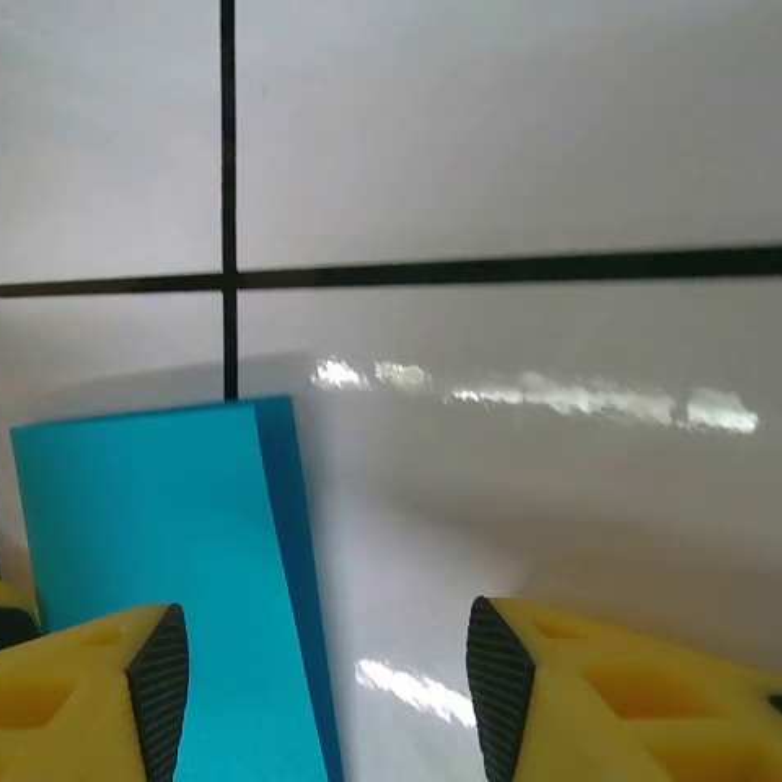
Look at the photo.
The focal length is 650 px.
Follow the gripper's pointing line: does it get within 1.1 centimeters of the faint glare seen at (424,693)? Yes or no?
no
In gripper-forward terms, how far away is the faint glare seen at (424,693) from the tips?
0.7 centimeters
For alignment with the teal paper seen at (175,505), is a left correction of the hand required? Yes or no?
yes
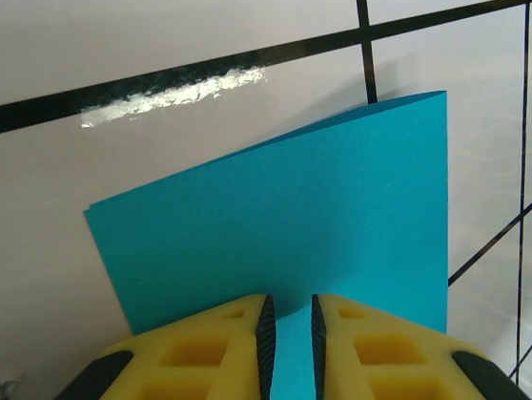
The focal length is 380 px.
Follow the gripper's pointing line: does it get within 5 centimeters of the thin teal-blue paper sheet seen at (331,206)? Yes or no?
yes
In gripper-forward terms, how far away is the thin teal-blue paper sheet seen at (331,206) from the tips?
1.3 centimeters
